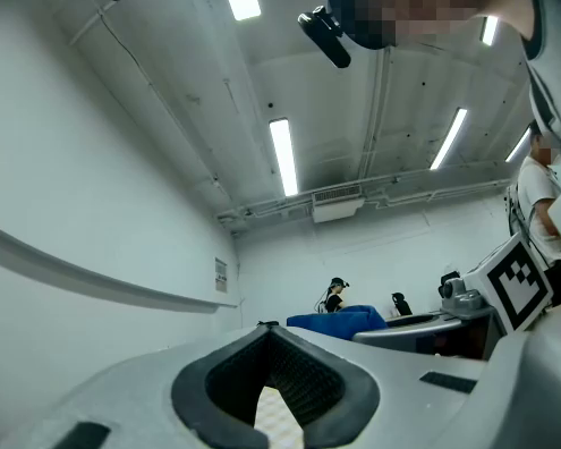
farther object (point [139, 136] | point [241, 210]): Point [241, 210]
Euclidean distance point [139, 136] to point [241, 210]: 1.85 m
point [215, 296] vs point [319, 284] nearer: Point [215, 296]
point [294, 294] to point [215, 296] straight line: 1.37 m
